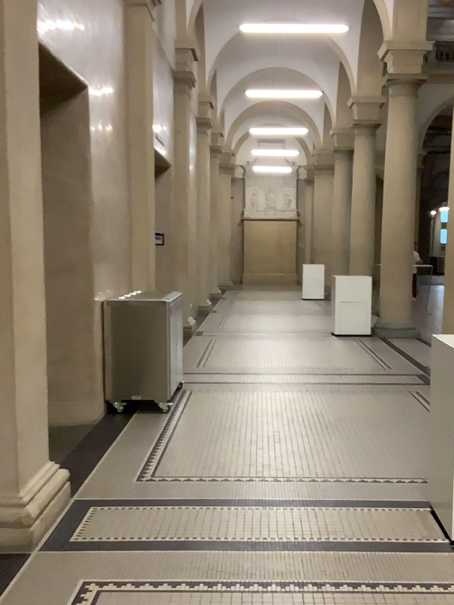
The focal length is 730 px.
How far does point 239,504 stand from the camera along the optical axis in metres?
4.15

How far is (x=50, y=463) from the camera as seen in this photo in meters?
4.24

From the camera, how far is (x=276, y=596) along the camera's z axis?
3.06 meters

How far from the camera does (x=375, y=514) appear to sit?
3967 mm

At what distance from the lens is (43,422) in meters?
4.04

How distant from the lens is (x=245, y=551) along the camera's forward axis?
3.50m

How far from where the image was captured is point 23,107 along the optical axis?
140 inches

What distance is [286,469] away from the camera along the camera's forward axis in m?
4.74

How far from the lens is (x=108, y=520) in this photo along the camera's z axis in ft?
12.8
